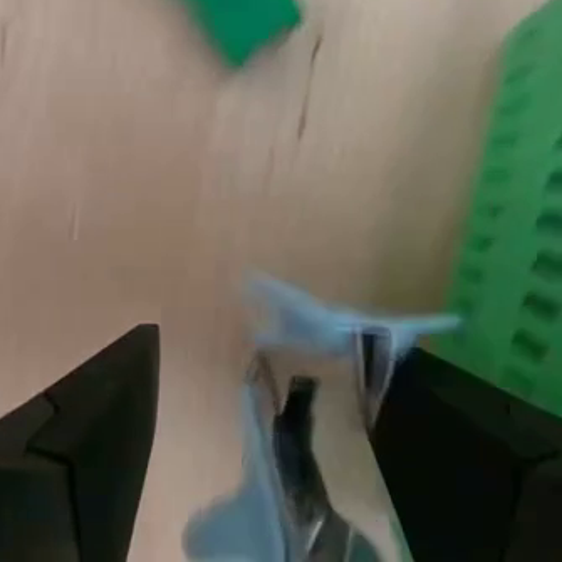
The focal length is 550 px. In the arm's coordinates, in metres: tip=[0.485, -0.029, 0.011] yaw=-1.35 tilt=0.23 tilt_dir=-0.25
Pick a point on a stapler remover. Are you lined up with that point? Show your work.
Stapler remover: at (307, 411)
Going straight down, the gripper lands at: (249, 327)
Error right in the picture ~ 0.014 m
Error up in the picture ~ -0.021 m
Picture right, in the arm's axes = (cos(yaw), sin(yaw)) = (cos(-1.35), sin(-1.35)) = (0.219, -0.976)
Picture up, in the arm's axes = (-sin(yaw), cos(yaw)) = (0.976, 0.219)
Move = error right * picture right + error up * picture up = 0.014 * (0.219, -0.976) + (-0.021) * (0.976, 0.219) = (-0.017, -0.018) m
Goal = tip + move = (0.485, -0.029) + (-0.017, -0.018) = (0.468, -0.047) m
Length of the move = sqrt((-0.017)**2 + (-0.018)**2) = 0.025 m
Lined up (within 0.02 m)? 0.025 >= 0.02, so no
